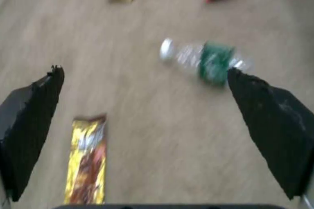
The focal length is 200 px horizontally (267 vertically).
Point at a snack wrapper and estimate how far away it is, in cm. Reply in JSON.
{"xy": [87, 161], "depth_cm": 38.0}
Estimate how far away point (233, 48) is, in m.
0.447
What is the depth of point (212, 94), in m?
0.401
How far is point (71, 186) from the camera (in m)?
0.361
